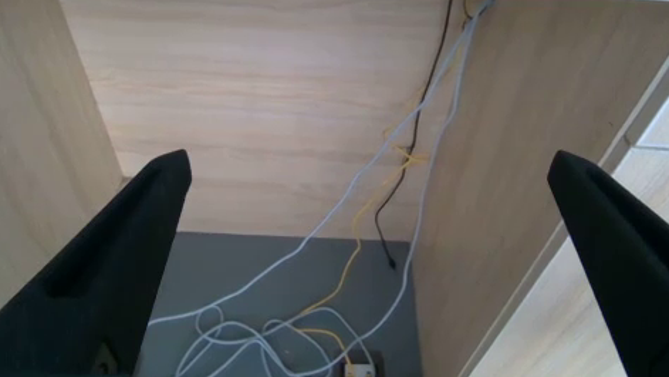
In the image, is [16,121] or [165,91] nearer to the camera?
[16,121]

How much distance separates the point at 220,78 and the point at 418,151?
44.9 centimetres

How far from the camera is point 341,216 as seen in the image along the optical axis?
48.29 inches

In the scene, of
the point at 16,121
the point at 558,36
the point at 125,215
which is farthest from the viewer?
the point at 16,121

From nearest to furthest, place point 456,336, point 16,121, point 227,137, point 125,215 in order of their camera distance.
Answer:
point 125,215, point 16,121, point 456,336, point 227,137

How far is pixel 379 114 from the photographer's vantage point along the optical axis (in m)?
0.989

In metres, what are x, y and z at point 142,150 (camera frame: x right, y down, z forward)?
(-0.428, -0.084, 1.077)

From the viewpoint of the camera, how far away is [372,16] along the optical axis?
831mm

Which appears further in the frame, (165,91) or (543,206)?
(165,91)

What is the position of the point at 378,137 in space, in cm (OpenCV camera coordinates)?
(10.0, -10.7, 103.2)

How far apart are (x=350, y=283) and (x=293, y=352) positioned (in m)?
0.219

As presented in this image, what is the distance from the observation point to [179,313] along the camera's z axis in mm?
1133

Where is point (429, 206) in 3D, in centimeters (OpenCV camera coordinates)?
(22.4, 4.6, 109.4)

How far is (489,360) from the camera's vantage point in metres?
0.748

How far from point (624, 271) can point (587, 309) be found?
0.598 metres

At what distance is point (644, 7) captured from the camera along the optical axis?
40.9 cm

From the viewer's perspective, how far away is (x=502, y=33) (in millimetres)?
711

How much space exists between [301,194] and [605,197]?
42.12 inches

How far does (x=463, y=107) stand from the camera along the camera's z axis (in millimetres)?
872

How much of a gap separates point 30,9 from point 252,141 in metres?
0.461

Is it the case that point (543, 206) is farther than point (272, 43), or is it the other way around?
point (272, 43)

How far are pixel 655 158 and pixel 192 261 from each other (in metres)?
1.046

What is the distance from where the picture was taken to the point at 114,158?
1075mm
